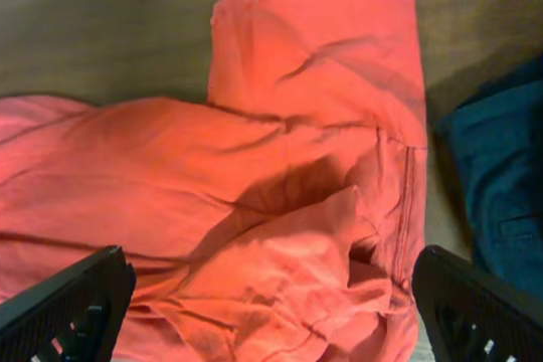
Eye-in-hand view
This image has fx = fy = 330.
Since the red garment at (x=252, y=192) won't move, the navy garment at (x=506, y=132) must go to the left in the image to meet it.
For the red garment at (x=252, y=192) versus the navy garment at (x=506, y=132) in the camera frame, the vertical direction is down.
